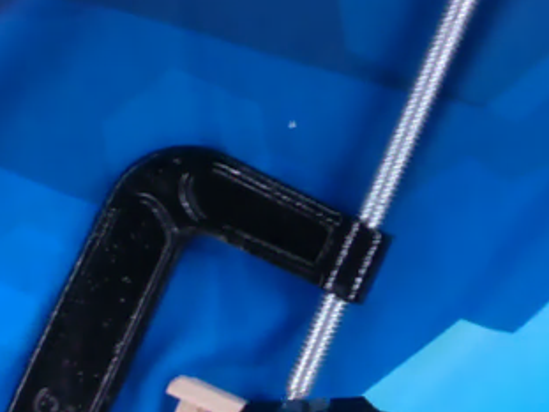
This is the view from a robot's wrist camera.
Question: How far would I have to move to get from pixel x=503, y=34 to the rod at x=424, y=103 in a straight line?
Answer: ~5.7 centimeters.

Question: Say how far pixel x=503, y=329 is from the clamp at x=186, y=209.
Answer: ~17.6 centimeters.

